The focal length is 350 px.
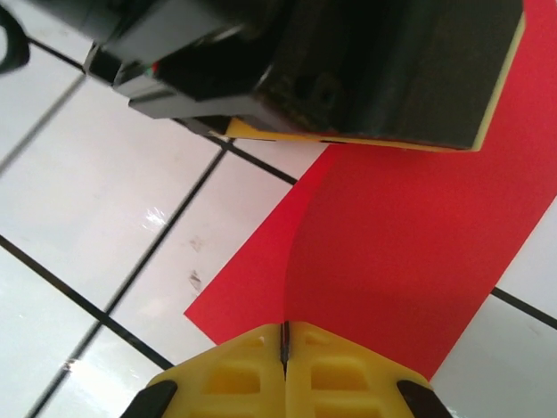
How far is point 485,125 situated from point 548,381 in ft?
0.382

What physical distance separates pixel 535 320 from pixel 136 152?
0.200 m

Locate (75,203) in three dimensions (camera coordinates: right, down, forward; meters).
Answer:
(-0.103, -0.003, 0.178)

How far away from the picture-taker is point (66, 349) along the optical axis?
154 mm

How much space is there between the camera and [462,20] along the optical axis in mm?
69

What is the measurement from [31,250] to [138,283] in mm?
59

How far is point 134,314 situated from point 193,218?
51 millimetres

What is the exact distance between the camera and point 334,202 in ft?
0.524

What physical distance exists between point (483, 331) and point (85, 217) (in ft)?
0.623

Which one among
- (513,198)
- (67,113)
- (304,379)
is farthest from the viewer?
(67,113)

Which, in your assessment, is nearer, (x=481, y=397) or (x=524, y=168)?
(x=481, y=397)

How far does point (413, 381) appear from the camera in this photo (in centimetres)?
6.1

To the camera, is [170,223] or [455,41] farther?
[170,223]

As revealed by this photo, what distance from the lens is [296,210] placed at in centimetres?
16.5

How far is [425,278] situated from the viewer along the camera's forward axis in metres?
0.151

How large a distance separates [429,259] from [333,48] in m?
0.116

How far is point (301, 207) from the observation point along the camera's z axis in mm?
164

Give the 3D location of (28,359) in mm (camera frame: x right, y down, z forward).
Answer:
(-111, 67, 154)

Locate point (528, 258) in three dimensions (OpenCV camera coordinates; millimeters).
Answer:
(109, 22, 152)

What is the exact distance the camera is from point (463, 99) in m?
0.076

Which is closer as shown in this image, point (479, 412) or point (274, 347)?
point (274, 347)

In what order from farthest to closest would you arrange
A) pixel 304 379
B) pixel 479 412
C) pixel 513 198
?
pixel 513 198 → pixel 479 412 → pixel 304 379

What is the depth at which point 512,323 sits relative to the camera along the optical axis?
14.4 centimetres
